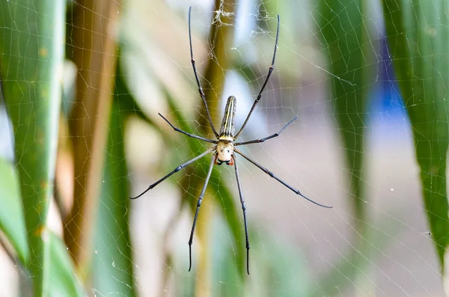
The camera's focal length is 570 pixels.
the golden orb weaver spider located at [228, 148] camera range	36.4 cm
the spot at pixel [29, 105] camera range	25.5 cm
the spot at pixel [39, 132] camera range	24.8 cm
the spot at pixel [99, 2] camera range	28.8 cm
